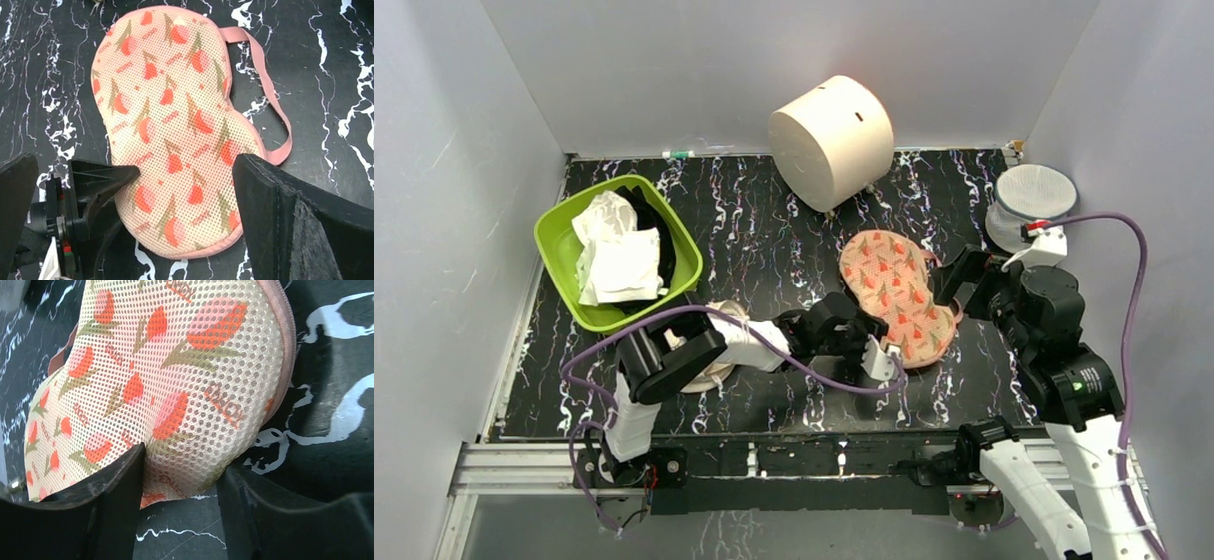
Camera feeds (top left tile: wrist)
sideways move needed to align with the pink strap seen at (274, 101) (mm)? Probably 158 mm right.
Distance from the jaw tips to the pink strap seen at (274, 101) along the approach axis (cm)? The pink strap seen at (274, 101) is 18.9 cm ahead.
